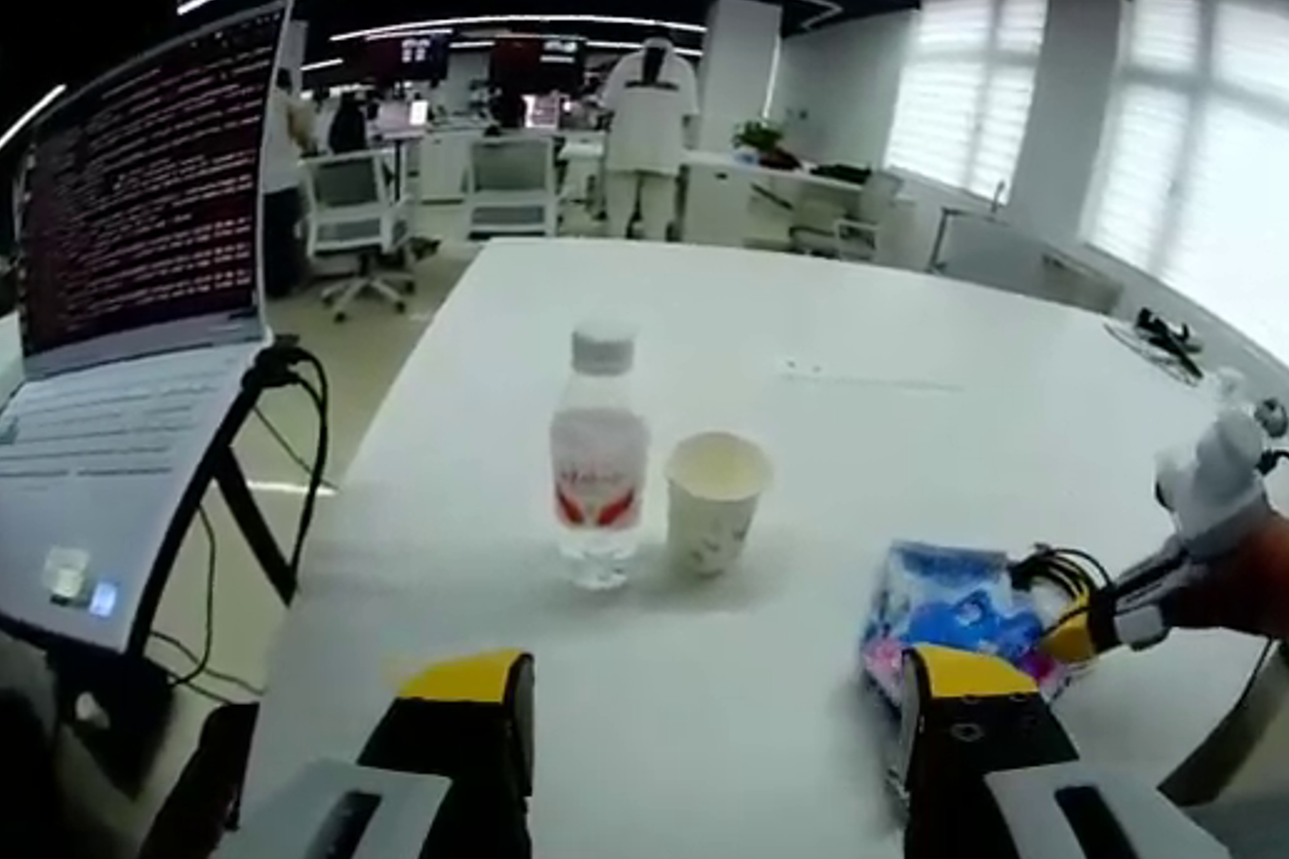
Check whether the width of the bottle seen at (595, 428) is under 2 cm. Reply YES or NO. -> NO
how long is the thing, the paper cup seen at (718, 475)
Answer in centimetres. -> Estimated 9.7 cm.
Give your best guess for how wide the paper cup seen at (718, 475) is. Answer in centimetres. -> I'd estimate 5.5 cm.
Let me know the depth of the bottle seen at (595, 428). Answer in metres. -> About 0.272 m.
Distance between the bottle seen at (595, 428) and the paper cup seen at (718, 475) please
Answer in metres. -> roughly 0.095 m
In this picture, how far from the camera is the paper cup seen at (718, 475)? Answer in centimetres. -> 33.5 cm or so.
